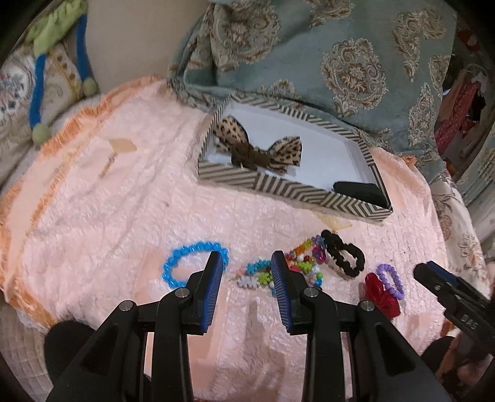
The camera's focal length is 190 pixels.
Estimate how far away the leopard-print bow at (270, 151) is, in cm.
29.7
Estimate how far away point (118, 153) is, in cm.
25.9
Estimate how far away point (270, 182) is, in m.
0.242
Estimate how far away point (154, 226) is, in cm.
18.8
